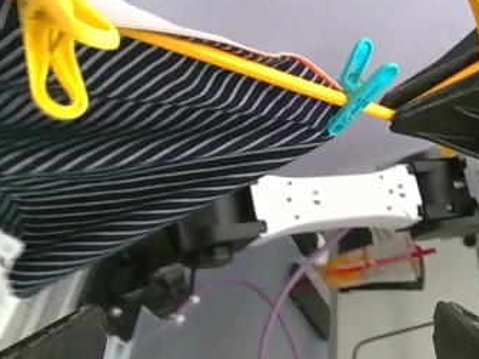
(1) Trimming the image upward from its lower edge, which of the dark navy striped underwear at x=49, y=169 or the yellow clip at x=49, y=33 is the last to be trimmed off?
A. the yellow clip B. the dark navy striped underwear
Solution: A.
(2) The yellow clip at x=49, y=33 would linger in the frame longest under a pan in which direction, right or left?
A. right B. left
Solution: B.
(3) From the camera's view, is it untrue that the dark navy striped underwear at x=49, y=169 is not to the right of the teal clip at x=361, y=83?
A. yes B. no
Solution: B.
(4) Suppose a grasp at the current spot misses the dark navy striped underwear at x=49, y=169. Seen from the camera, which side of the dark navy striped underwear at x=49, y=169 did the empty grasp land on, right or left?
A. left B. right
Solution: B.
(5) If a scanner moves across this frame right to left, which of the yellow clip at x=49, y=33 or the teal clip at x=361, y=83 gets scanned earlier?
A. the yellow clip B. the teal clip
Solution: B.
